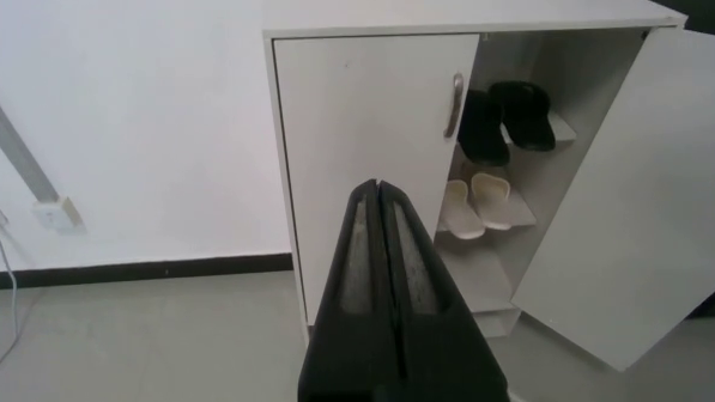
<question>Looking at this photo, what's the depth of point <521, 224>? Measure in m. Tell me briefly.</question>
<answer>Relative to the camera, point <521, 224> sits at a depth of 0.811 m.</answer>
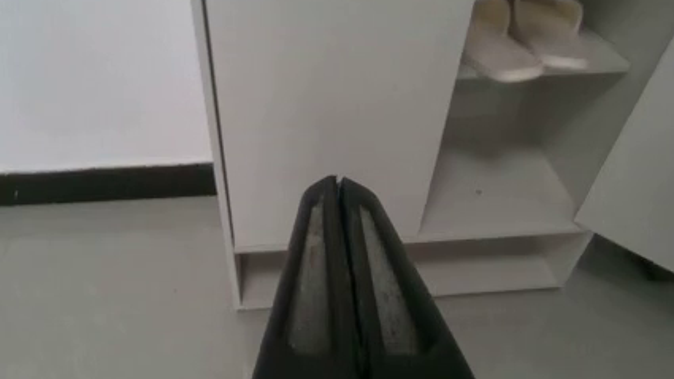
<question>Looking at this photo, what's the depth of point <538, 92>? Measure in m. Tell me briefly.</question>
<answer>Relative to the camera, point <538, 92> sits at a depth of 0.853 m.</answer>
